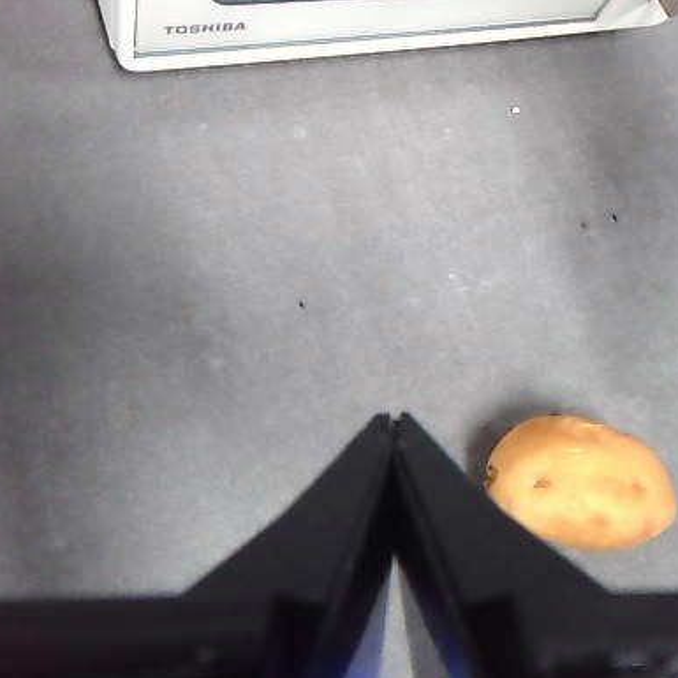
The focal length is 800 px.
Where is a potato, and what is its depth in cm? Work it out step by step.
Location: (576, 479)
Edge pixels: (491, 460), (677, 506)
Apparent size = √((677 - 491)² + (506 - 460)²) = 192 px
Actual size ≈ 9.8 cm
Depth = focal length · actual size / apparent size = 800 · 9.8 / 192 = 40.8 cm
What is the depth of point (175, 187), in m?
0.426
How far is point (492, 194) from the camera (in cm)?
48.8
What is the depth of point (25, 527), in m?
0.348
